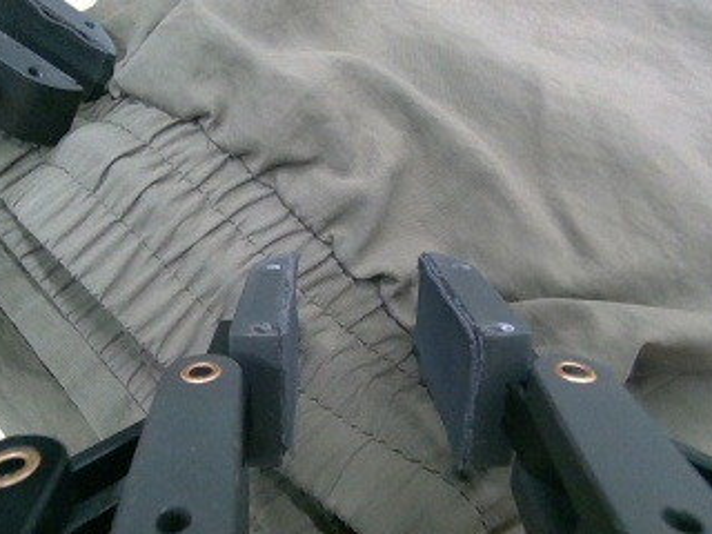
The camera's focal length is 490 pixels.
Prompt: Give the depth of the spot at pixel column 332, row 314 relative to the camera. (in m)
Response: 0.103

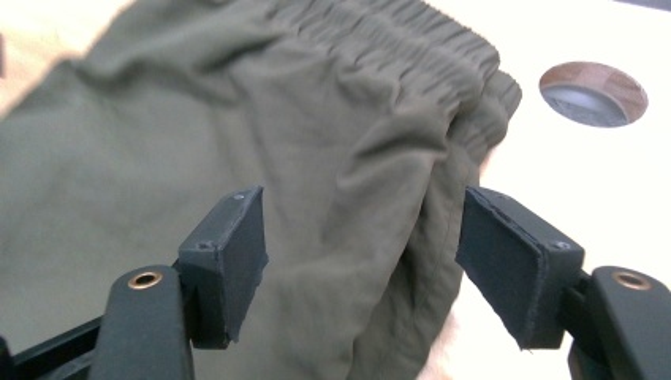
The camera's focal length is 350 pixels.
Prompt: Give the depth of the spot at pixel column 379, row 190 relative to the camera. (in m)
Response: 0.117

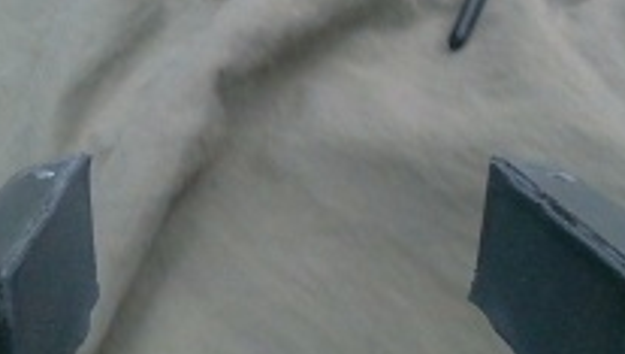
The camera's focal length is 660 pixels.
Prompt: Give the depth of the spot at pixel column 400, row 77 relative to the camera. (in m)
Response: 0.198

